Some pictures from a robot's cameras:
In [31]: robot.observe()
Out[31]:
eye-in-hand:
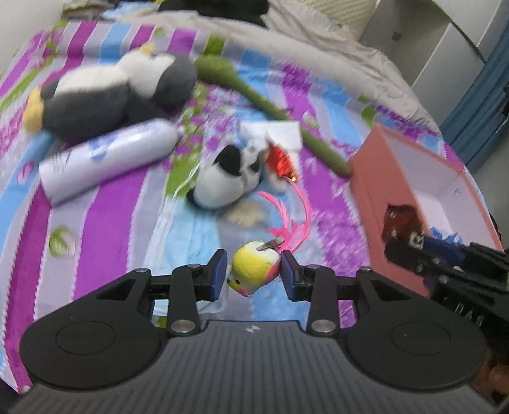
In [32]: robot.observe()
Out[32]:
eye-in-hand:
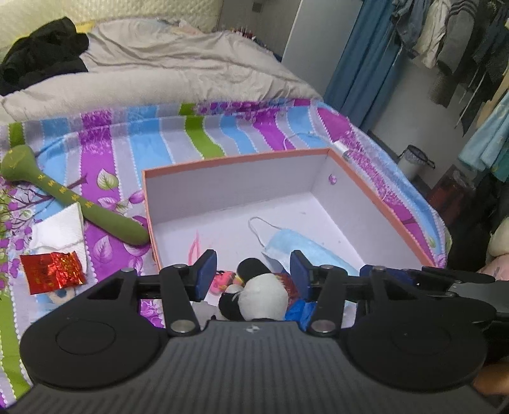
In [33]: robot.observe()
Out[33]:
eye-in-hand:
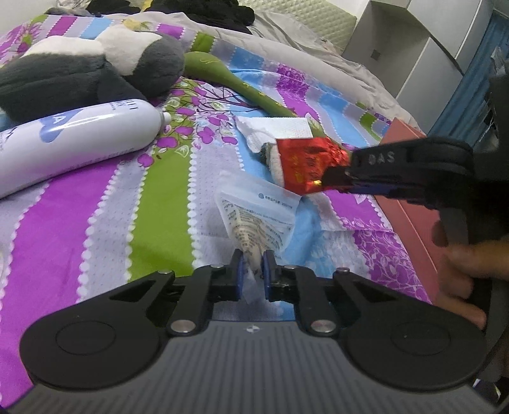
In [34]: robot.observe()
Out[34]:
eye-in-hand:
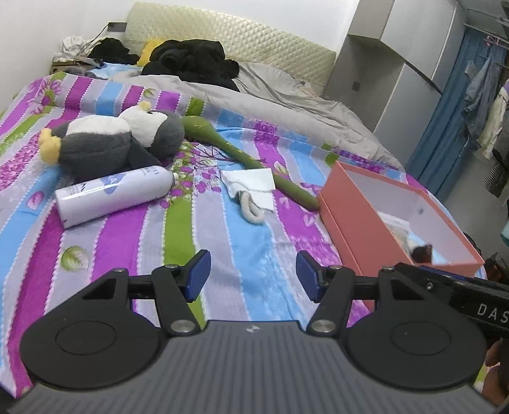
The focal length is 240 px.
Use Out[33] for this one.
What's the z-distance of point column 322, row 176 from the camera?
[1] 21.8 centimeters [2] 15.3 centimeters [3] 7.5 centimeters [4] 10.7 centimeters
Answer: [1] 21.8 centimeters
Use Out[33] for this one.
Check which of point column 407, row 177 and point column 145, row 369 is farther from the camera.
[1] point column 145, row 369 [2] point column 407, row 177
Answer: [2] point column 407, row 177
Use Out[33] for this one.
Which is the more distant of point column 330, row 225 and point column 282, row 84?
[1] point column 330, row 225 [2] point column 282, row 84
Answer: [2] point column 282, row 84
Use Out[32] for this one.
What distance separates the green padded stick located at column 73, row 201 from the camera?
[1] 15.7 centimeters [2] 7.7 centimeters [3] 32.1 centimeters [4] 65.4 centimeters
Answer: [3] 32.1 centimeters
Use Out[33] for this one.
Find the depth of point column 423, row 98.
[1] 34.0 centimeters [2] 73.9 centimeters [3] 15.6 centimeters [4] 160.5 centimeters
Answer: [4] 160.5 centimeters
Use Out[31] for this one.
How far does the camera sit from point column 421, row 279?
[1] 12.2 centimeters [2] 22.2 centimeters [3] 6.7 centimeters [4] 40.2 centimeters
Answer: [2] 22.2 centimeters
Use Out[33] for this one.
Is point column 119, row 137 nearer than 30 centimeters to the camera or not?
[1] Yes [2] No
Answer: [1] Yes
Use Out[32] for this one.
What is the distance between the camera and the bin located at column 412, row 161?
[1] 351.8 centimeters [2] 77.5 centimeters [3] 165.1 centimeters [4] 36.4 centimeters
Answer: [3] 165.1 centimeters
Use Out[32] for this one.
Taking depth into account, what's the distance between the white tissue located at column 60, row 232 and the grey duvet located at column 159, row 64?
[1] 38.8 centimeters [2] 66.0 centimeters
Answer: [2] 66.0 centimeters
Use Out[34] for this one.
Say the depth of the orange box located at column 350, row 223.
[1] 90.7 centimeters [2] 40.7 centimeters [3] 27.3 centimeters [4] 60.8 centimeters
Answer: [2] 40.7 centimeters
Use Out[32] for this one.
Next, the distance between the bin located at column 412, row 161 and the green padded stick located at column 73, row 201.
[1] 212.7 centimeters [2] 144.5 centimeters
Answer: [1] 212.7 centimeters
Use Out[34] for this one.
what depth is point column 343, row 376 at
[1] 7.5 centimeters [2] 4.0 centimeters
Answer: [2] 4.0 centimeters
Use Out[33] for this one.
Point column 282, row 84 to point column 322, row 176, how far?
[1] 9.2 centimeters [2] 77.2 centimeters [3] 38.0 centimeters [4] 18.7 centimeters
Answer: [3] 38.0 centimeters
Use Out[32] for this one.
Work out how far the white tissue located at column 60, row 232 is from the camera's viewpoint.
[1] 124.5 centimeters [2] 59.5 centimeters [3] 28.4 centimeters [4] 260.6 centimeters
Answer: [3] 28.4 centimeters
